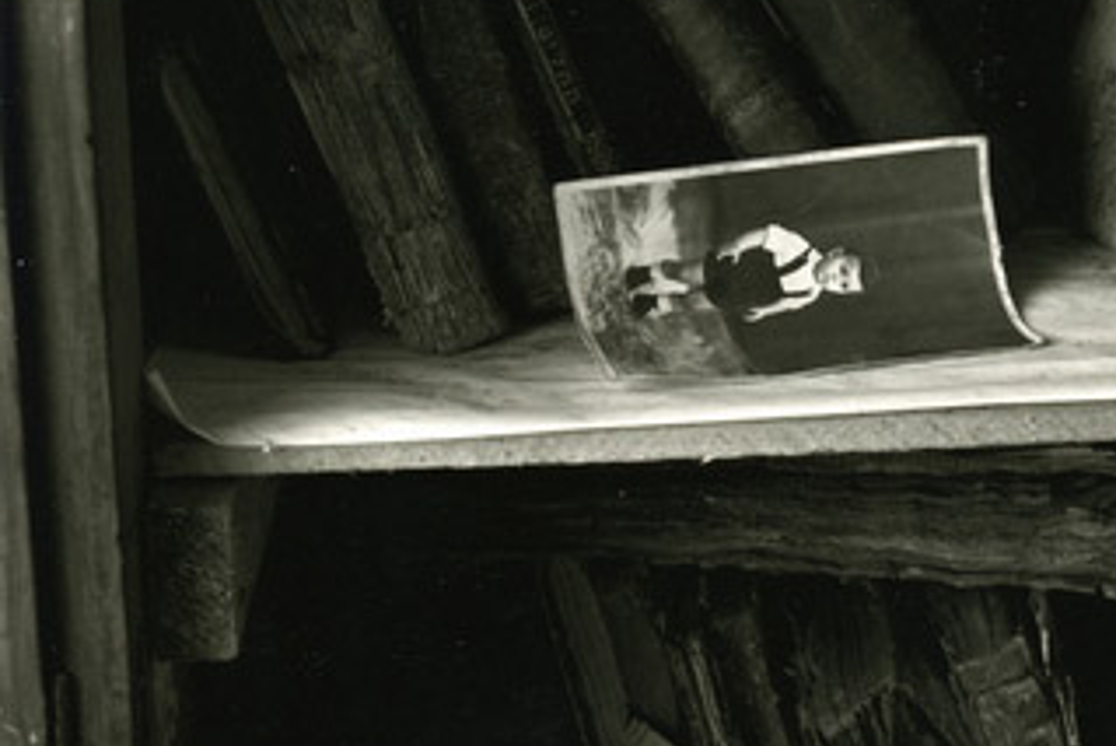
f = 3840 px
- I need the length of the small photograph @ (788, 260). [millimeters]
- Approx. 152 millimeters.
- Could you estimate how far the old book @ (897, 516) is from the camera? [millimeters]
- Approx. 1453 millimeters.
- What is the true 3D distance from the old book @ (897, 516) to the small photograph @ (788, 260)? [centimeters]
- Approx. 14.9 centimeters.
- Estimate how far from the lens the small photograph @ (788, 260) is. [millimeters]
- Approx. 1353 millimeters.
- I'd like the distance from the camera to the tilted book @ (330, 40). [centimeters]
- Approx. 135.7 centimeters.
